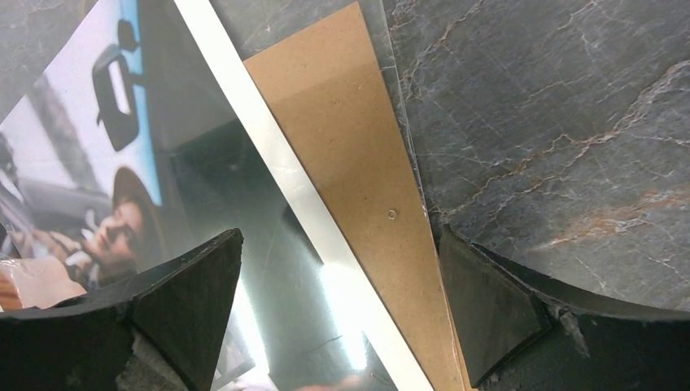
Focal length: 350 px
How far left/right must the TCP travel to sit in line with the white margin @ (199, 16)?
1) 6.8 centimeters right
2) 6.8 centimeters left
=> 2)
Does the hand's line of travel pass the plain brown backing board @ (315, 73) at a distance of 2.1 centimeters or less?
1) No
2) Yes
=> 1)
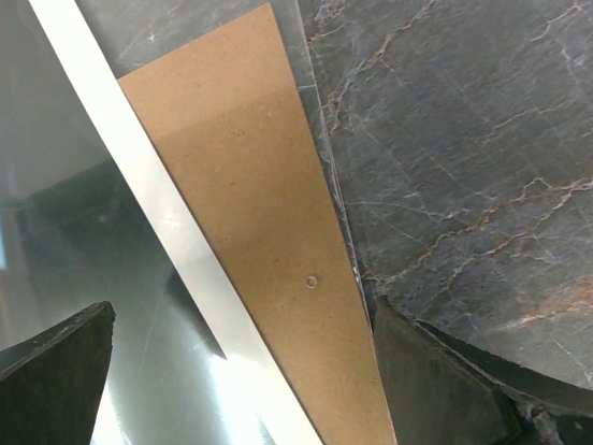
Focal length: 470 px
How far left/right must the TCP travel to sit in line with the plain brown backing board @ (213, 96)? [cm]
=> 1.0 centimeters left
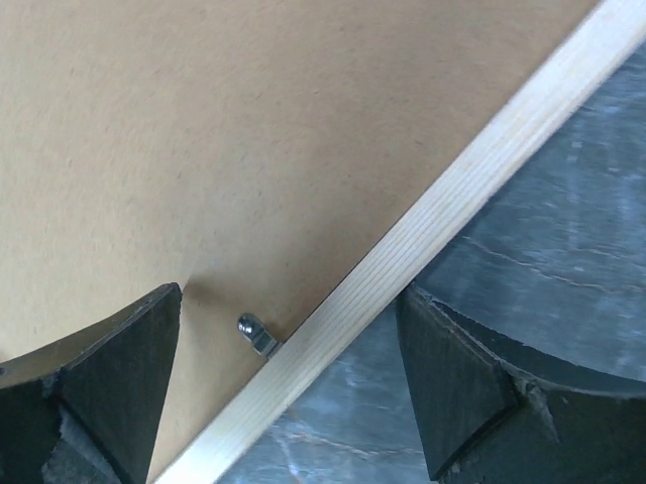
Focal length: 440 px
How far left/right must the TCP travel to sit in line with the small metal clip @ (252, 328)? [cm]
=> 1.2 centimeters left
